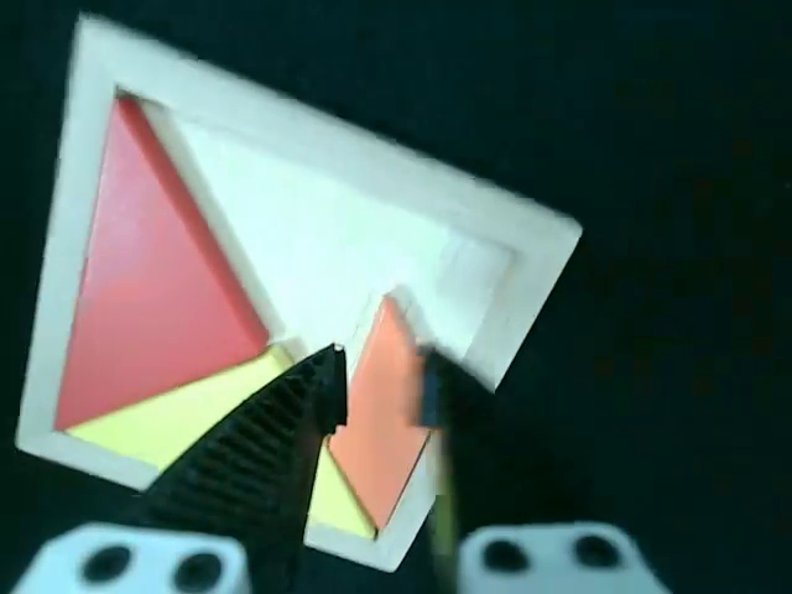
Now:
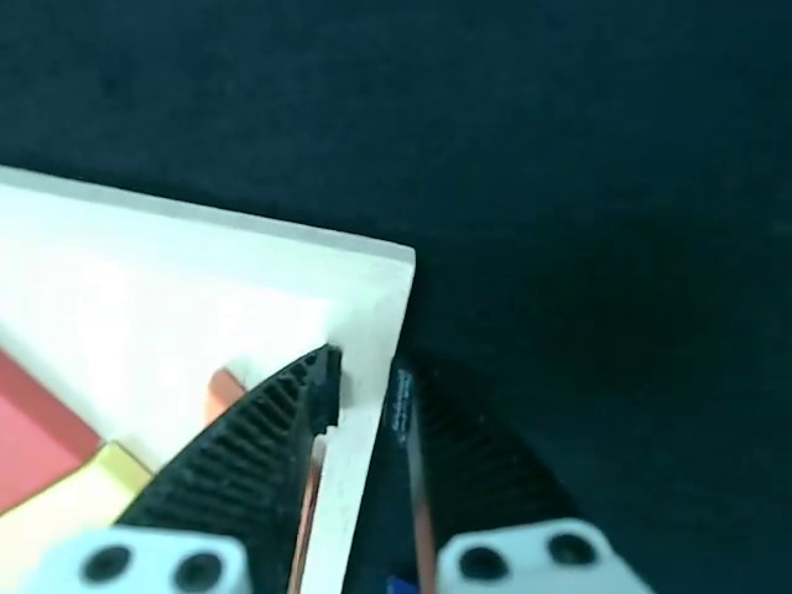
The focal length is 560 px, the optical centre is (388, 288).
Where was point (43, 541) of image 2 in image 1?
[156, 462]
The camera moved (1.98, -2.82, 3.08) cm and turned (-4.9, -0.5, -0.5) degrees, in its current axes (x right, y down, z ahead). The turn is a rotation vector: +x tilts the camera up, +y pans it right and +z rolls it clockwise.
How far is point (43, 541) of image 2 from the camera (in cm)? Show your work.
Same point in image 1: (156, 462)
Lens distortion: small
Corrected for the turn = (156, 462) rotated by (4.9, 0.5, 0.5) degrees = (166, 408)
Shift in y = 408 − 541 = -133 px
Pixels from centre = 408 − 288 = 120 px
Depth = (focal length × move down − pixels from centre × move ahead) ÷ shift = (560 × (-2.82) − 120 × 3.08) ÷ (-133) = (-1579.2 − 369.6) ÷ (-133) = -1948.8 ÷ (-133) = 14.7 cm
